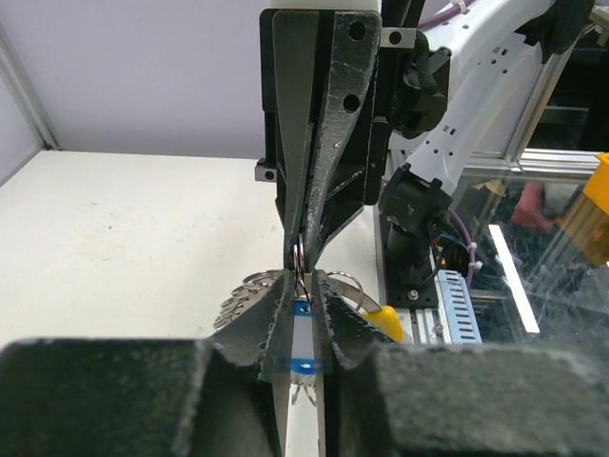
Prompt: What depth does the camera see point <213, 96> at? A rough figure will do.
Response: 74 centimetres

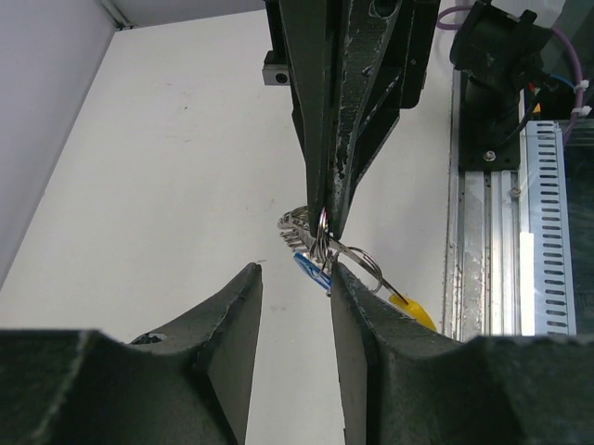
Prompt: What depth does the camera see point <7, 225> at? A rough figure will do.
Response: 63 centimetres

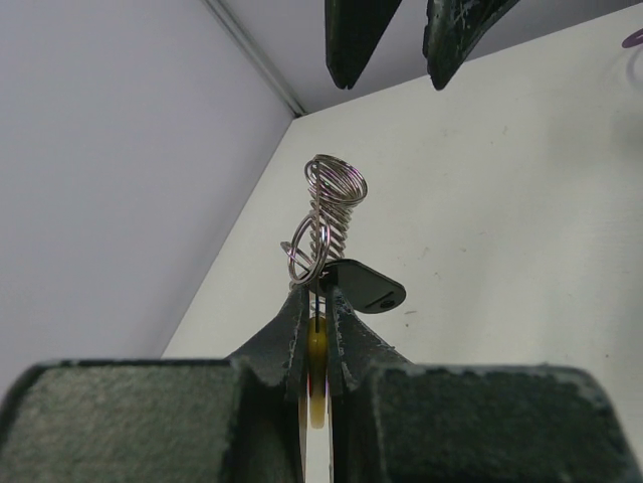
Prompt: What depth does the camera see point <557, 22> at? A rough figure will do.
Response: 63 centimetres

